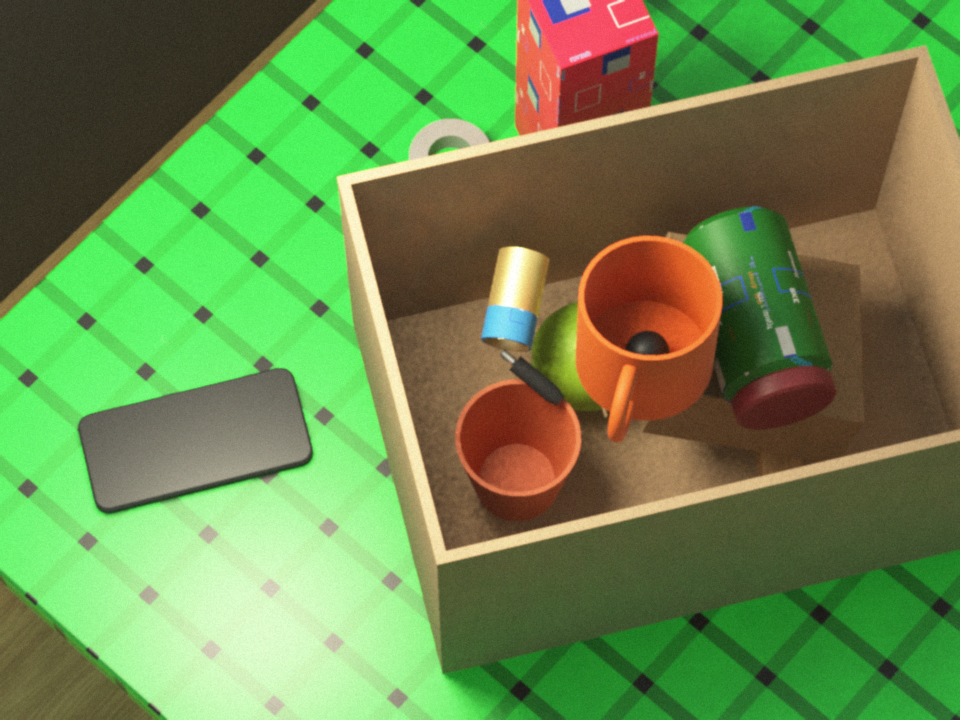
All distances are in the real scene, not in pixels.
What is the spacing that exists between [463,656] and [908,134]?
17.54 inches

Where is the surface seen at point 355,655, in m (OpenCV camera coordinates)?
(-0.082, 0.193, 1.862)

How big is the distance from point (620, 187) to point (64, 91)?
0.759 m

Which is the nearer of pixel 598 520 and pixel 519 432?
pixel 598 520

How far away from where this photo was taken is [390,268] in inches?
73.90

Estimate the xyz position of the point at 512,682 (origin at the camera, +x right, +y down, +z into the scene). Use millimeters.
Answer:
(21, 210, 1855)

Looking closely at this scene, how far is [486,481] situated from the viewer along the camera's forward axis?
190.2 centimetres

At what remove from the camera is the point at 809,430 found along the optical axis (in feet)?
6.050

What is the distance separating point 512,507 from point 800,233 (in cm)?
30.1

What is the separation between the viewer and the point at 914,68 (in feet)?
5.904

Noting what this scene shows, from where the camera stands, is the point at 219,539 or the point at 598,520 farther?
the point at 219,539

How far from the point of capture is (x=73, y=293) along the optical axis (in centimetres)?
196.5

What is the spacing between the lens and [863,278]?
196.5cm

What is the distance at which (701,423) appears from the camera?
6.046ft

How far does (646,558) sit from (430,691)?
0.650 feet

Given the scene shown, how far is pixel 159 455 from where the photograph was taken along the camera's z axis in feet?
6.262
